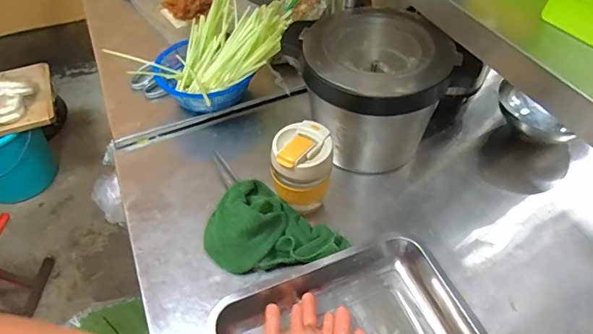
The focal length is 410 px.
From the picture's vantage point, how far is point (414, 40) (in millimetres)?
597

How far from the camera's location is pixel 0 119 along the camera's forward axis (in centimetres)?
137.3

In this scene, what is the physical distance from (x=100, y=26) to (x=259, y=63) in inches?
21.51

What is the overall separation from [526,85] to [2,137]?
153.3 centimetres

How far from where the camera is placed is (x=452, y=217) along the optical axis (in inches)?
24.52

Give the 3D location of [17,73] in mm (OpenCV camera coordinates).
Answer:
(-1033, -347, 1535)

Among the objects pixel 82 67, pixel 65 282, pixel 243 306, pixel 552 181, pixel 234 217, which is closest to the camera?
pixel 243 306

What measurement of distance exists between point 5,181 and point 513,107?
65.28 inches

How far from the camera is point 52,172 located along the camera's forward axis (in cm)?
161.6

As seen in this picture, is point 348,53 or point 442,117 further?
point 442,117

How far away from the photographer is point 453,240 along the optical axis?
0.599 m

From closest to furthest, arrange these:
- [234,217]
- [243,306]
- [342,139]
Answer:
[243,306] < [234,217] < [342,139]

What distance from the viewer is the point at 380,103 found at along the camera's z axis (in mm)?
547

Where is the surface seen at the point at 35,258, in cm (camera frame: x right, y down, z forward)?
(-90.3, 31.7, 143.5)

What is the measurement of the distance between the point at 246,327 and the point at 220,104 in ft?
1.267

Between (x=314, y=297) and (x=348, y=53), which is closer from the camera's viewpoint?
(x=314, y=297)

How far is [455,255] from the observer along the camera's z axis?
1.915 ft

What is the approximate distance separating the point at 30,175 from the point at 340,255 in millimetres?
1480

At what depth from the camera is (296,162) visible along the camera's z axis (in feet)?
1.725

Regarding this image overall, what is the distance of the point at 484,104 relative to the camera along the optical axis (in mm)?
771

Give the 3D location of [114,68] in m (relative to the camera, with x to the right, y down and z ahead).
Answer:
(-0.362, -0.196, 0.824)

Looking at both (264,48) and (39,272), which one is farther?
(39,272)

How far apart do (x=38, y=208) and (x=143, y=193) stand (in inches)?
47.65
